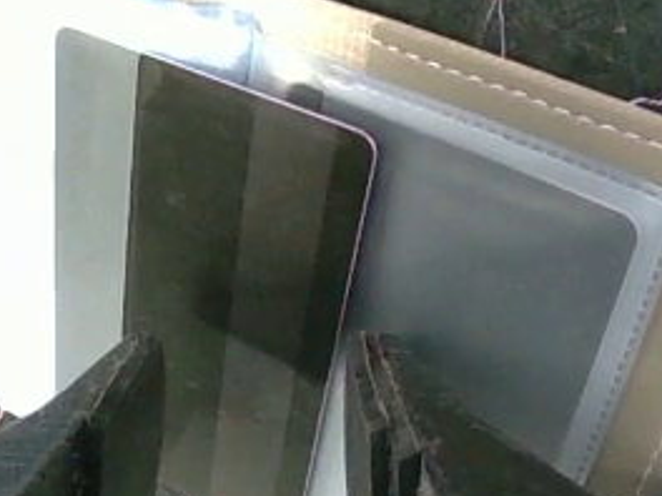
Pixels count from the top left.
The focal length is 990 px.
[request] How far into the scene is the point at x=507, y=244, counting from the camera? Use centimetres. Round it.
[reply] approximately 13 centimeters
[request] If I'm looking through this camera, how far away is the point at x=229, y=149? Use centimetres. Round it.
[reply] approximately 14 centimeters
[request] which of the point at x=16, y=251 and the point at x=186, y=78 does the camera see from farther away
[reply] the point at x=16, y=251
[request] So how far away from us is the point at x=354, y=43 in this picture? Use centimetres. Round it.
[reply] approximately 13 centimeters
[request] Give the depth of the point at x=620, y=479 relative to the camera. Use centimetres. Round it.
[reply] approximately 14 centimeters
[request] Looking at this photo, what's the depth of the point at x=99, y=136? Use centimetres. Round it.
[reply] approximately 15 centimeters
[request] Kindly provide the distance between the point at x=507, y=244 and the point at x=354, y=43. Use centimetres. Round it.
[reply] approximately 3 centimeters
